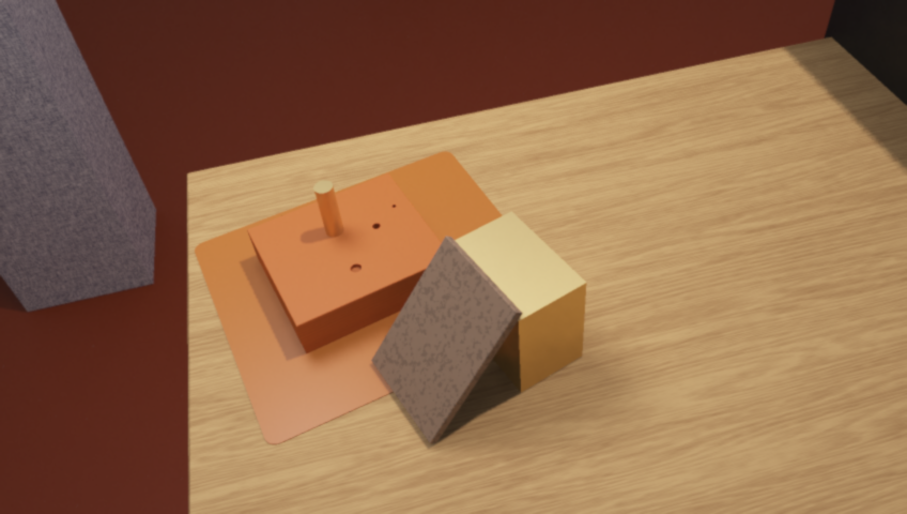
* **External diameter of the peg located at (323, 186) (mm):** 17 millimetres
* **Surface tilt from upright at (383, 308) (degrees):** 0°
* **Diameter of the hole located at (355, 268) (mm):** 10 millimetres
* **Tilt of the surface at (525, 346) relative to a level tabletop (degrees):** 90°
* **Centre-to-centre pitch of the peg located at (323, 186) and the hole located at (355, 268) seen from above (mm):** 54 millimetres
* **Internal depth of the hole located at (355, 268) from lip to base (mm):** 4 millimetres
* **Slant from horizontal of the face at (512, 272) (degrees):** 0°
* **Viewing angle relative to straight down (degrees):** 44°
